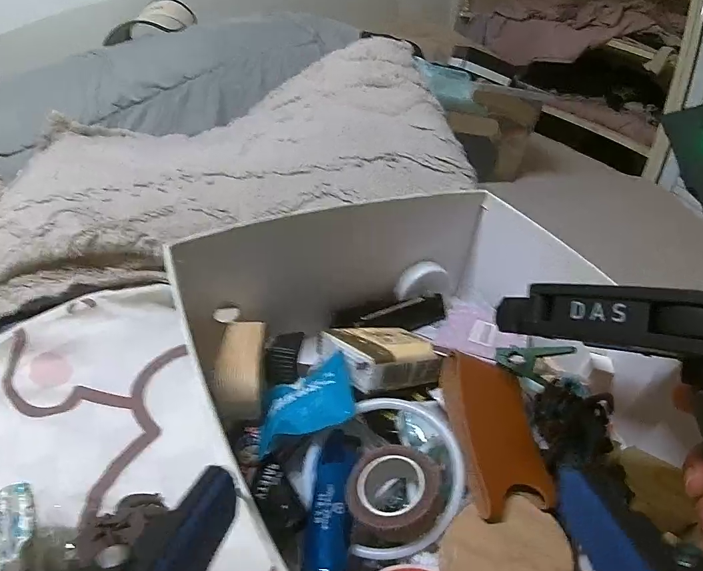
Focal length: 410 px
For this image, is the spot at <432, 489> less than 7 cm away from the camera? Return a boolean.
False

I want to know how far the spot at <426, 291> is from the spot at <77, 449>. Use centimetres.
30.7 cm.

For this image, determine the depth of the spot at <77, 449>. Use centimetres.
22.7 cm.

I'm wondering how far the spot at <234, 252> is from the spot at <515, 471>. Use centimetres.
21.2 cm.

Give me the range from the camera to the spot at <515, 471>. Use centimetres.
16.5 cm.

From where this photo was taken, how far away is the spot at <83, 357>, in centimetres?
28.5 cm.

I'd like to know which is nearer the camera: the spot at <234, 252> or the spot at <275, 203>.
The spot at <234, 252>.

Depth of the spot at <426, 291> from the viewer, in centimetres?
34.7 cm.

